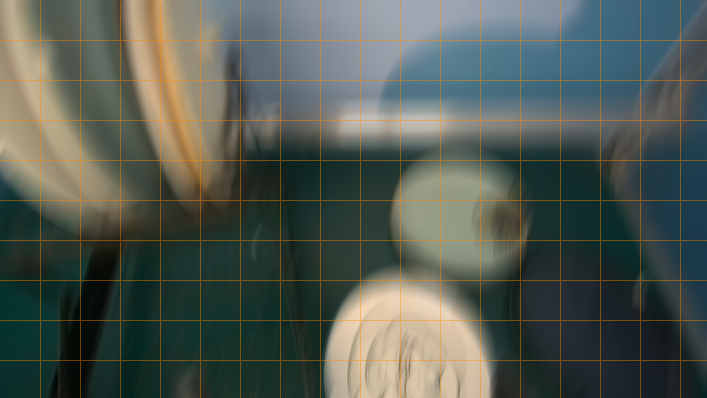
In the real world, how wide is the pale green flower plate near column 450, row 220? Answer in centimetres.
19.6 centimeters
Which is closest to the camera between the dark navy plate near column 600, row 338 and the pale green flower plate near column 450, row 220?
the dark navy plate
